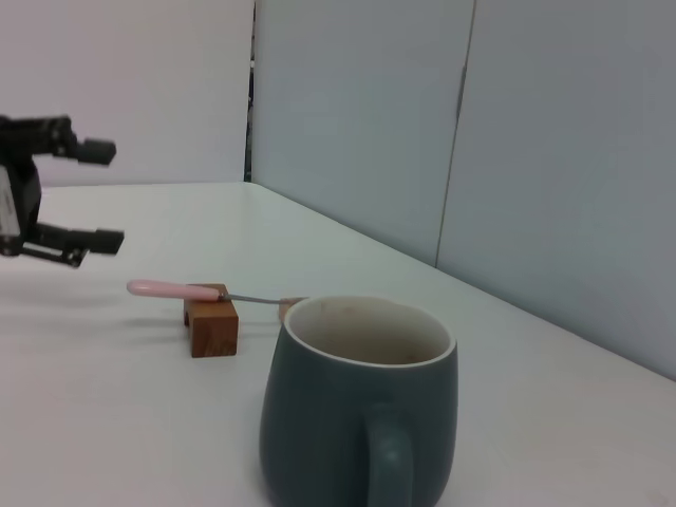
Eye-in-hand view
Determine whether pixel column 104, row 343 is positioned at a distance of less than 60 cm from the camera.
Yes.

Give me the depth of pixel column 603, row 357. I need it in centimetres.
It's roughly 50.0 cm from the lens.

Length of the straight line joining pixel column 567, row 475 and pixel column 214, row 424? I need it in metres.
Approximately 0.194 m.

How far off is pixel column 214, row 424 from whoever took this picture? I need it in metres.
It's 0.355 m away.

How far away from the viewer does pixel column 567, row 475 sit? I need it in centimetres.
Roughly 34.8 cm from the viewpoint.

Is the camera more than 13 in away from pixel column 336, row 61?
Yes.

